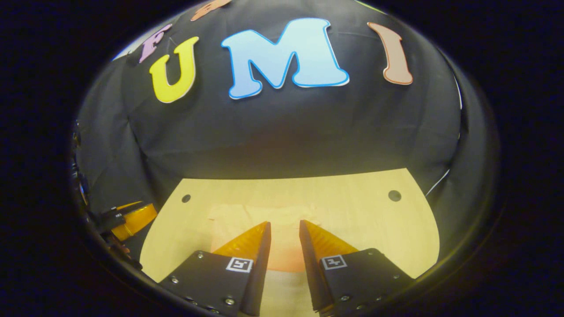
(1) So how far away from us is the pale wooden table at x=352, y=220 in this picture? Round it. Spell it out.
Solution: thirty-two centimetres
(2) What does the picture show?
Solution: A fisheye view shows two gripper fingers over a pale wooden surface, with colorful letters on a dark cloth behind it.
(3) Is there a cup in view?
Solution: No, there's no cup in view.
